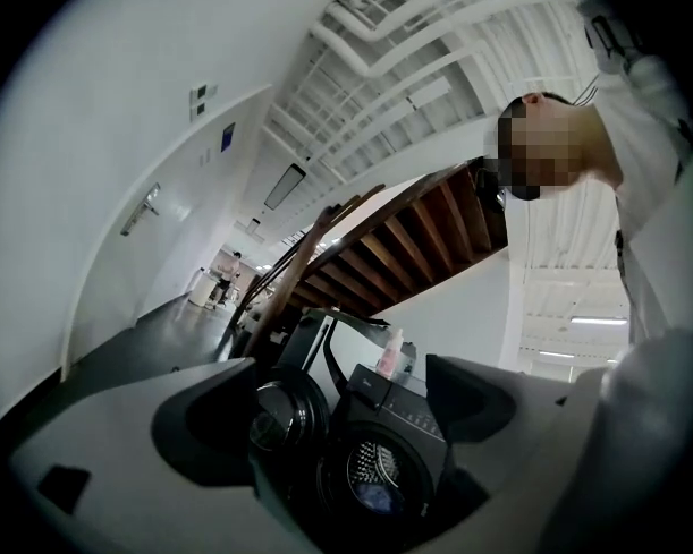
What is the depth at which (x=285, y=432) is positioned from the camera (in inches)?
19.09

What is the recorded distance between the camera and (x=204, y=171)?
0.969 meters

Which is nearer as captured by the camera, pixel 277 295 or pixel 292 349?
pixel 292 349

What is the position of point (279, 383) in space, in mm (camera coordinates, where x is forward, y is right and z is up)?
(665, -299, -483)

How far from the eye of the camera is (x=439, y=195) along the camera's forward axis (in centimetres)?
124.6

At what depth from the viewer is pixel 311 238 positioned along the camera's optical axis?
200.3cm

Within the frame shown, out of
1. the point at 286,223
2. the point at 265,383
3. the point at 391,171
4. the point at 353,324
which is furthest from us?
the point at 286,223

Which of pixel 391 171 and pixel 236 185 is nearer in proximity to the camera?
pixel 391 171

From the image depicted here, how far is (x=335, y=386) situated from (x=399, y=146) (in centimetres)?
194.2

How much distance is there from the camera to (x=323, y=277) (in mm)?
2040

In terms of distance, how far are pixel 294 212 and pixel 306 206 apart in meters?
0.418

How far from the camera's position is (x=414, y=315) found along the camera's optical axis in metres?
2.039

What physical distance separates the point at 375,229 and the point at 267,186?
7.121 ft

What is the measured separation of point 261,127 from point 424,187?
1651 mm

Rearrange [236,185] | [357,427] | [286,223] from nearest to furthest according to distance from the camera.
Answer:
1. [357,427]
2. [236,185]
3. [286,223]

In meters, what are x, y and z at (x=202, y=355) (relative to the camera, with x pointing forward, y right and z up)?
(1.438, -1.581, -0.869)

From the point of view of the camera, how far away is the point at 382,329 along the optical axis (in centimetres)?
109.4

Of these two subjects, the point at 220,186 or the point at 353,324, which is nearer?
the point at 353,324

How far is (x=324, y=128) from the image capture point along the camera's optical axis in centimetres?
136.1

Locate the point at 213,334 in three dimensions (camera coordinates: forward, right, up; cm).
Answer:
(216.2, -204.9, -90.2)

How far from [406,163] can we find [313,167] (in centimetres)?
120.5

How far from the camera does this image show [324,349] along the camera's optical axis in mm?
999

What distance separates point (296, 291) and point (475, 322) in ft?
6.790
